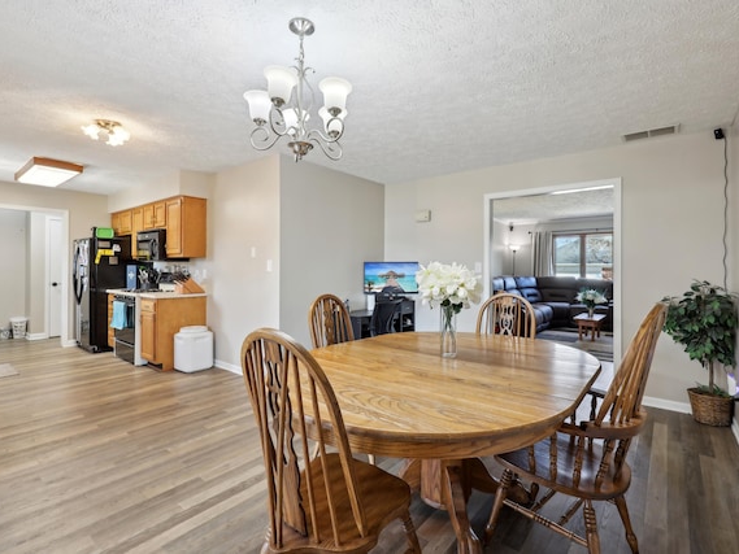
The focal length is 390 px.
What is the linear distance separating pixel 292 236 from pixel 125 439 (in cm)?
218

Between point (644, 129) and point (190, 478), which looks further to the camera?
point (644, 129)

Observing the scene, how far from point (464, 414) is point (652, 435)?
94.9 inches

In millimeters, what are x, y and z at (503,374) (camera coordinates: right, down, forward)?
(527, 385, 1522)

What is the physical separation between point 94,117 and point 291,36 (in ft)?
6.35

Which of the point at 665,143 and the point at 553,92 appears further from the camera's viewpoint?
the point at 665,143

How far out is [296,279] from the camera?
3934 mm

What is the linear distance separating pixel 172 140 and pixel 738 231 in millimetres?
4405

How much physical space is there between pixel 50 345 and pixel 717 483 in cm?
733

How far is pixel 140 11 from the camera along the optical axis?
1681 mm

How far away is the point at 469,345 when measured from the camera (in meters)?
2.09

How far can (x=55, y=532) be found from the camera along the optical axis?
1.63 meters

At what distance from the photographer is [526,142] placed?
338 centimetres

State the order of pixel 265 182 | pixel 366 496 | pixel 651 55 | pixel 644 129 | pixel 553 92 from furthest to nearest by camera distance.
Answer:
pixel 265 182, pixel 644 129, pixel 553 92, pixel 651 55, pixel 366 496

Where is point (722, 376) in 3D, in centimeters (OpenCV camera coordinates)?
(272, 77, 298)

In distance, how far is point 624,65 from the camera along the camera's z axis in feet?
6.95

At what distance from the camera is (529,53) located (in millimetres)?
2009

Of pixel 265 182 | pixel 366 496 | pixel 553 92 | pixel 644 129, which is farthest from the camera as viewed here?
pixel 265 182

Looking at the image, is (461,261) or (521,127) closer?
(521,127)

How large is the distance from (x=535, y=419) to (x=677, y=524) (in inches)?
51.7

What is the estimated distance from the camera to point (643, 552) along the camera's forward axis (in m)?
1.54

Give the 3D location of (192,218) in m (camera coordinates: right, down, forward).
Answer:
(-2.07, -0.68, 4.49)

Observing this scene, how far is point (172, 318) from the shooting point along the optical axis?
4300 millimetres
